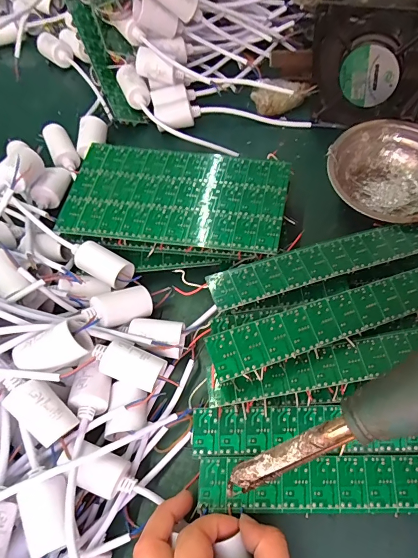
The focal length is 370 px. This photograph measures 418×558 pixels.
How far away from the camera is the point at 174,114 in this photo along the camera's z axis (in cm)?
48.9

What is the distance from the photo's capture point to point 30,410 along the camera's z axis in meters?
0.255

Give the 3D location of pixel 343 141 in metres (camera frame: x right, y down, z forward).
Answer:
(0.141, -0.136, 0.387)

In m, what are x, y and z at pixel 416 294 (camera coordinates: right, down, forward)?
(0.176, 0.014, 0.287)

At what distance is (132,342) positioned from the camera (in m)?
0.308

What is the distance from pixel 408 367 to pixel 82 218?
12.26 inches

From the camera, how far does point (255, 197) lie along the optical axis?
361mm

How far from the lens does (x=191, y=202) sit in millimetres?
366

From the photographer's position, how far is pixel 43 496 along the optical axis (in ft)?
0.753

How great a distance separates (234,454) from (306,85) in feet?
1.435

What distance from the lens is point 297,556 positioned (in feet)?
0.723

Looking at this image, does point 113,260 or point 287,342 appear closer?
point 287,342

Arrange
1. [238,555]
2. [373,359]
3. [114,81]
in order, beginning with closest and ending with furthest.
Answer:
[238,555]
[373,359]
[114,81]

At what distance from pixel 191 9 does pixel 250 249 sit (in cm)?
30.1

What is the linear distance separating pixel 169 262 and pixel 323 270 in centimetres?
14.8

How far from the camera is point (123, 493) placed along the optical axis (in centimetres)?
25.1

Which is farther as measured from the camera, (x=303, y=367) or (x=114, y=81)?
(x=114, y=81)

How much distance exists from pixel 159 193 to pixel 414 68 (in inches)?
14.14

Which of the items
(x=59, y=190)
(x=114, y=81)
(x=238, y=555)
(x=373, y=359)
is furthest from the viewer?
(x=114, y=81)

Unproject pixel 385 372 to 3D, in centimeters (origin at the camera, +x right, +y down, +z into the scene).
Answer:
(13.5, 7.1, 25.4)

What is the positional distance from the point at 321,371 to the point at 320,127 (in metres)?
0.322

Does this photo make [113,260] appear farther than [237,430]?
Yes

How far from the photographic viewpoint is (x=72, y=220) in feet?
1.228
